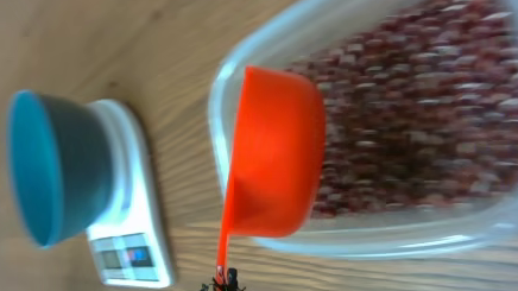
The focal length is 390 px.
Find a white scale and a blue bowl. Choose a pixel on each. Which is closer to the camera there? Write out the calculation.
White scale: pixel (127, 234), depth: about 43.2 cm
Blue bowl: pixel (61, 168), depth: about 34.4 cm
Compare the depths: 34.4 < 43.2
Closer: blue bowl
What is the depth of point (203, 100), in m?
0.347
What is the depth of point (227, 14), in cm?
31.5
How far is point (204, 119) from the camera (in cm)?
34.8
